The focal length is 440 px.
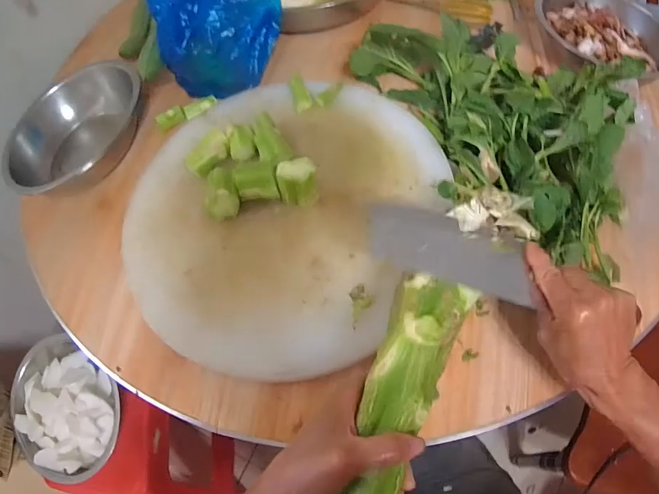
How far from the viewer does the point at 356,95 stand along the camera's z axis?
0.580 meters

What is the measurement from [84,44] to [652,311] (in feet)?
3.677

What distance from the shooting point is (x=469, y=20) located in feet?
2.228

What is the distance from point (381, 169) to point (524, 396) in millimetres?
311

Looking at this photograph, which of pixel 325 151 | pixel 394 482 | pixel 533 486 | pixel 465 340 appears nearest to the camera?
pixel 394 482

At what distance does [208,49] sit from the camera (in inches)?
21.80

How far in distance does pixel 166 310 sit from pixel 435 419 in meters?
0.311

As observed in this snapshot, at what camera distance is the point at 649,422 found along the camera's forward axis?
29.1 centimetres

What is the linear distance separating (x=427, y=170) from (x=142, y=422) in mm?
651

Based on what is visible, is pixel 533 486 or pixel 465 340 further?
pixel 533 486

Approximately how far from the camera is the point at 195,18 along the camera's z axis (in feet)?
1.741

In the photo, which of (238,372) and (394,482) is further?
(238,372)

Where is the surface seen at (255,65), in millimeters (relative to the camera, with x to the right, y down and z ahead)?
(-119, -275, 631)

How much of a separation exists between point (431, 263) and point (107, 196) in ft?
1.659

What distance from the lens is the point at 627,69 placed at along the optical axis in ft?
1.370

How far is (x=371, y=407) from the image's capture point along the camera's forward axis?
0.316 m

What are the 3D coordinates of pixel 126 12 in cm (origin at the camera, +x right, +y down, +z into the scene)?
(-47.0, -50.2, 80.6)

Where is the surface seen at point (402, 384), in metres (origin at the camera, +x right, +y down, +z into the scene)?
(0.053, 0.105, 0.321)

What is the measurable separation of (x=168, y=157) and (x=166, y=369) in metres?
0.293

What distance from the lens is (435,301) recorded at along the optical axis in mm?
350

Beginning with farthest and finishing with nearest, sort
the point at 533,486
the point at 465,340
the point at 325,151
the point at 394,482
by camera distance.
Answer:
1. the point at 533,486
2. the point at 325,151
3. the point at 465,340
4. the point at 394,482

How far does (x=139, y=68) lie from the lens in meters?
0.615
